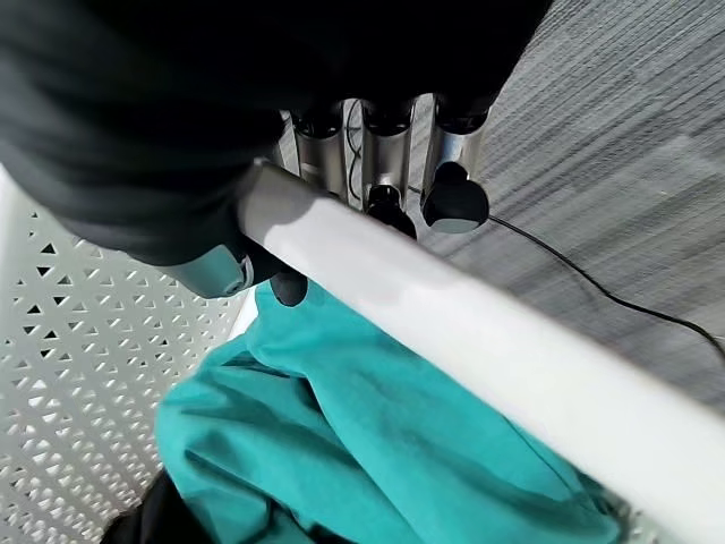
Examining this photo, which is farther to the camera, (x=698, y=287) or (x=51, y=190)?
(x=698, y=287)

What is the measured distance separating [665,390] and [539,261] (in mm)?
605

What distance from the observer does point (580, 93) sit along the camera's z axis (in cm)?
57.9

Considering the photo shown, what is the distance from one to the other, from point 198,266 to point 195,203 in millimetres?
22

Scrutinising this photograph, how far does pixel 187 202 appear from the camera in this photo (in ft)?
0.234

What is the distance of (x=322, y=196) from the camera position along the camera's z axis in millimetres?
86

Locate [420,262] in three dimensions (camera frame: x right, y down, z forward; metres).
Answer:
(0.017, -0.006, 0.081)

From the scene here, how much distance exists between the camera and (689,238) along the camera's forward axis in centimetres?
50.1

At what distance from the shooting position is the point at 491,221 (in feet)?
2.162

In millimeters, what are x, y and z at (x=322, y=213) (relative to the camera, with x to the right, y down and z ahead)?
(-6, -18, 86)

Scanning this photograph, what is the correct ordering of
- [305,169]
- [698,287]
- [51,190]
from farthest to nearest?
1. [698,287]
2. [305,169]
3. [51,190]

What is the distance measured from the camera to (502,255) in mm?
646

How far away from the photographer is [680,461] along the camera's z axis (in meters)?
0.065

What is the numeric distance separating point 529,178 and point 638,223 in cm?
17.5

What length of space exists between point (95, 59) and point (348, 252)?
5.4 cm

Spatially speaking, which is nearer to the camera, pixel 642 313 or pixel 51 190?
pixel 51 190

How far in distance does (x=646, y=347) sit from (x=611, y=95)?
0.389 metres

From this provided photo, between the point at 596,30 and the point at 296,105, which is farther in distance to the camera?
the point at 596,30

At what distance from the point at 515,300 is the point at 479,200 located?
2.03 inches

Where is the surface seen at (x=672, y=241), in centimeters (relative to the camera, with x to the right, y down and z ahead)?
(47.0, -6.6, 51.2)

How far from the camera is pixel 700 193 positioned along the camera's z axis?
493 millimetres

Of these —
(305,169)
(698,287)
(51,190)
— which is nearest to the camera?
(51,190)

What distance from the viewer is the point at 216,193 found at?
2.96 inches
